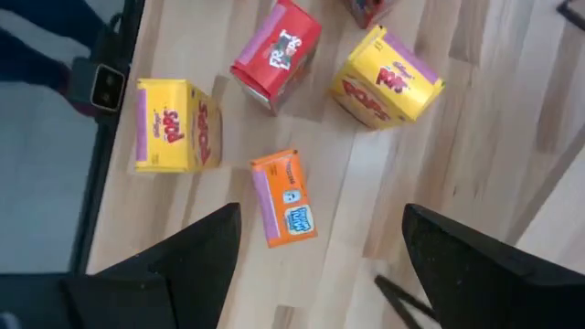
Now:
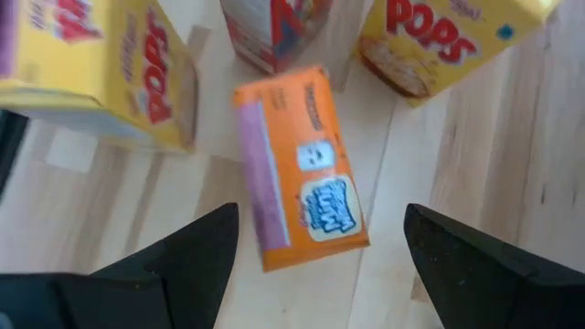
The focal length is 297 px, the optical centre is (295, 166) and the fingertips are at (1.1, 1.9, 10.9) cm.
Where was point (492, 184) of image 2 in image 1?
[420, 185]
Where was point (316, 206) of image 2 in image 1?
[292, 219]
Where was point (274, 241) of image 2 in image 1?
[272, 235]
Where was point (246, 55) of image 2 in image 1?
[253, 101]
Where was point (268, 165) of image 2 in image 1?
[269, 201]
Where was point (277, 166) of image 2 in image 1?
[273, 201]
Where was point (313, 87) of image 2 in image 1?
[290, 163]
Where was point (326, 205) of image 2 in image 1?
[296, 219]
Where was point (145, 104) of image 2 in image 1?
[200, 155]
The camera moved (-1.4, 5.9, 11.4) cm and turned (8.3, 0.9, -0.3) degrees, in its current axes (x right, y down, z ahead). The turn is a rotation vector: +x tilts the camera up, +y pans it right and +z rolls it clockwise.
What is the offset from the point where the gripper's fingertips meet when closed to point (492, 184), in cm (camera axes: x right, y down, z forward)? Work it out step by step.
Match in image 1: (420, 185)
Lens distortion: small
With the camera's turn undone = (420, 185) rotated by (-8.3, -0.9, 0.3) degrees = (417, 229)
Shift in x = 417 - 492 = -75 px
Pixels from centre = 417 - 295 = 122 px
Depth = (focal length * move right - pixels from centre * move ahead) / shift = (297 * (-1.4) - 122 * 11.4) / (-75) = (-415.8 - 1390.8) / (-75) = -1806.6 / (-75) = 24.1 cm
Right of the camera = (x - centre x) * depth / focal length = (492 - 295) * 24.1 / 297 = 16.0 cm
Down from the camera = (y - centre y) * depth / focal length = (184 - 166) * 24.1 / 297 = 1.5 cm
From the fingertips = (right, down, depth) - fingertips = (16.0, 1.5, 24.1) - (1.1, 1.9, 10.9) = (14.9, -0.4, 13.2) cm
Is that point where the fingertips would close? no
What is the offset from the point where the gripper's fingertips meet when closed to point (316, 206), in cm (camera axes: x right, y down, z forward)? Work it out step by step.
Match in image 1: (292, 219)
Lens distortion: small
With the camera's turn undone = (292, 219) rotated by (-8.3, -0.9, 0.3) degrees = (287, 265)
Shift in y = 265 - 206 = 59 px
Pixels from centre = 265 - 166 = 99 px
Depth = (focal length * move down - pixels from centre * move ahead) / shift = (297 * 5.9 - 99 * 11.4) / 59 = (1752.3 - 1128.6) / 59 = 623.7 / 59 = 10.6 cm
Right of the camera = (x - centre x) * depth / focal length = (316 - 295) * 10.6 / 297 = 0.7 cm
Down from the camera = (y - centre y) * depth / focal length = (206 - 166) * 10.6 / 297 = 1.4 cm
From the fingertips = (right, down, depth) - fingertips = (0.7, 1.4, 10.6) - (1.1, 1.9, 10.9) = (-0.4, -0.5, -0.3) cm
Is that point where the fingertips would close? yes
